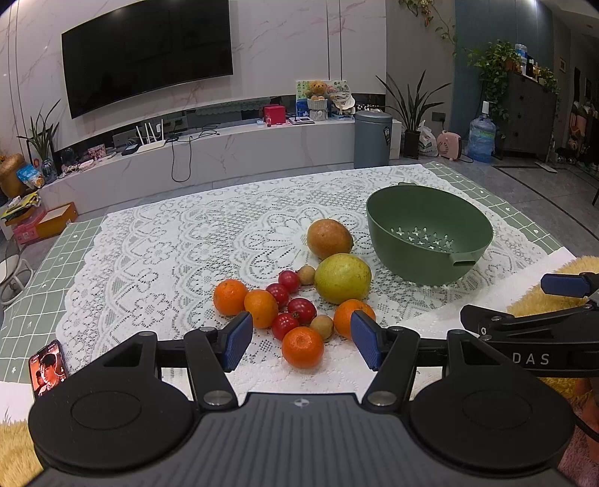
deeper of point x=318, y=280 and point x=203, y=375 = point x=318, y=280
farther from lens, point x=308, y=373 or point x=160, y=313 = point x=160, y=313
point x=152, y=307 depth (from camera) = 35.4 cm
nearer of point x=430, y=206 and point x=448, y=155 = point x=430, y=206
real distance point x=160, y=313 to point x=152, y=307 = 2.2 cm
